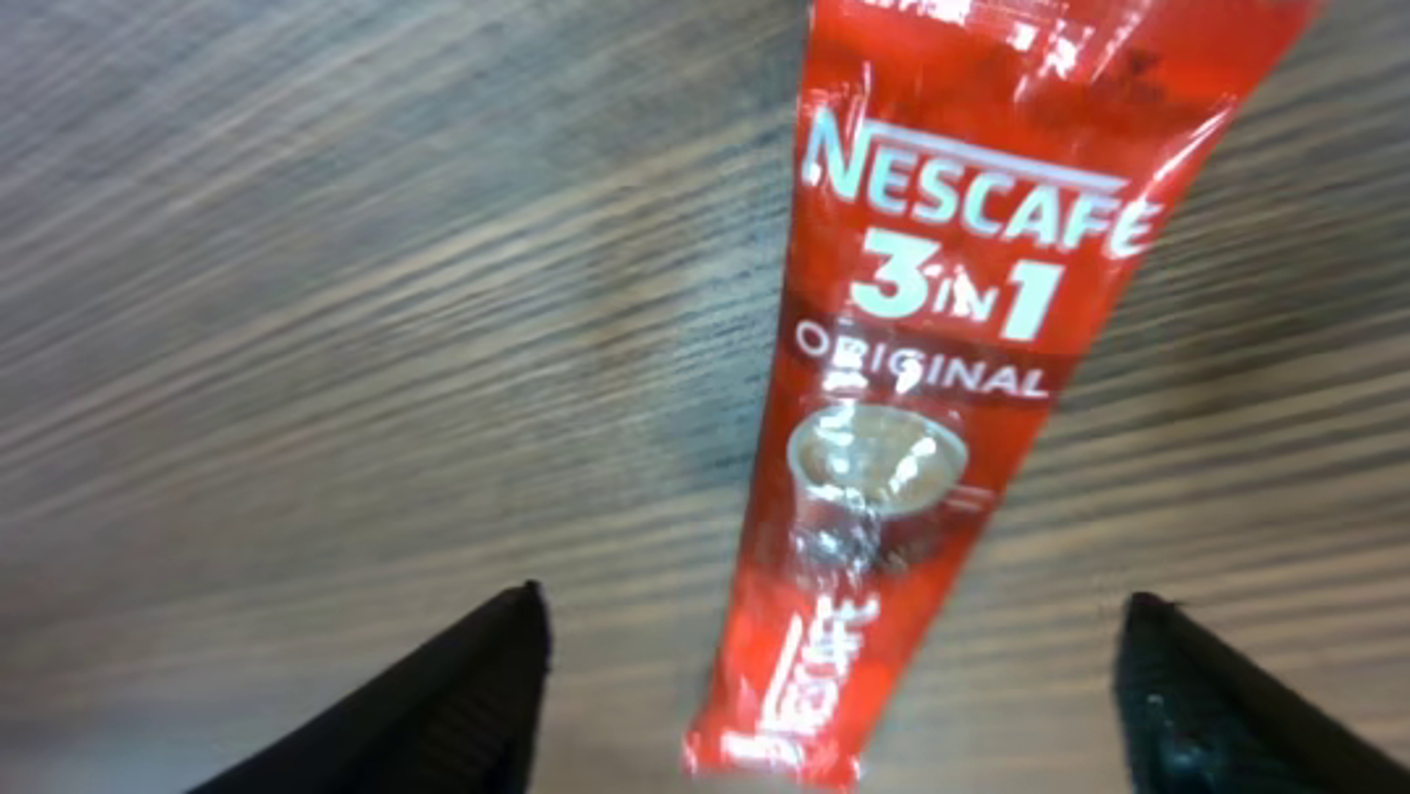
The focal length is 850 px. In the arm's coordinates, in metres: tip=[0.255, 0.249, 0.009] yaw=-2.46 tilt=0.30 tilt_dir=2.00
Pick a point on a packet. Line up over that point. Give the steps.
Packet: at (1039, 58)
Spot straight below the gripper: (836, 551)
Offset right in the image: about 0.014 m
Offset up in the image: about 0.060 m
Image right, in the arm's axes = (cos(yaw), sin(yaw)) = (cos(-2.46), sin(-2.46)) = (-0.777, -0.630)
Image up, in the arm's axes = (-sin(yaw), cos(yaw)) = (0.630, -0.777)
Move = offset right * image right + offset up * image up = 0.014 * (-0.777, -0.630) + 0.060 * (0.630, -0.777) = (0.027, -0.055) m
Target = tip + move = (0.255, 0.249) + (0.027, -0.055) = (0.282, 0.194) m
Distance to move = sqrt(0.027^2 + (-0.055)^2) = 0.061 m
Lined up before moving (within 0.02 m)? 0.061 >= 0.02, so no
